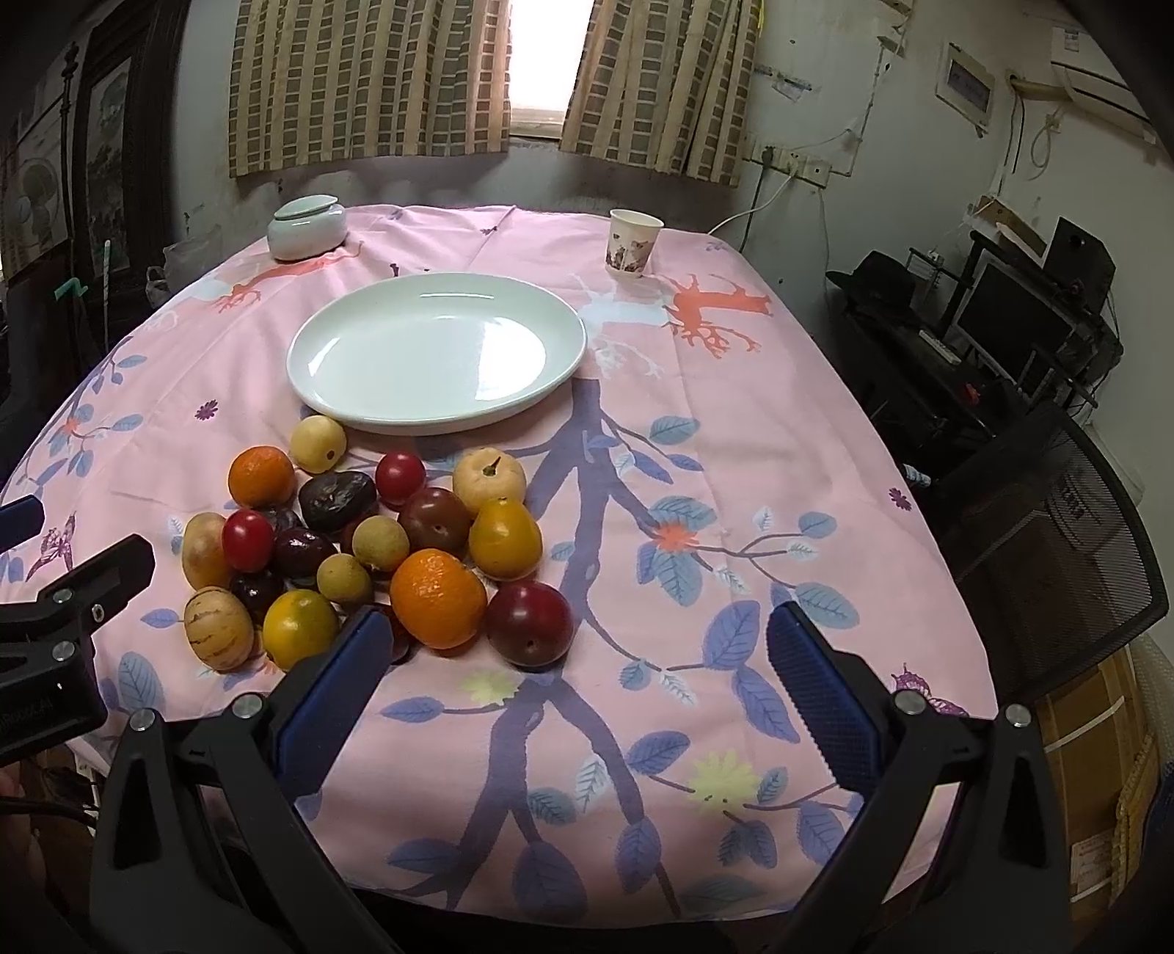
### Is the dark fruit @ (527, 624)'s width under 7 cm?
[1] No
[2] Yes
2

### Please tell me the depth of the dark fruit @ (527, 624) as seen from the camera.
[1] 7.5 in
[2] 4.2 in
1

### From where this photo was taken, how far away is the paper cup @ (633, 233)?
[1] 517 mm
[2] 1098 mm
1

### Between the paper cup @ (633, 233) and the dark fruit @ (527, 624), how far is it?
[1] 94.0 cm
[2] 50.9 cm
2

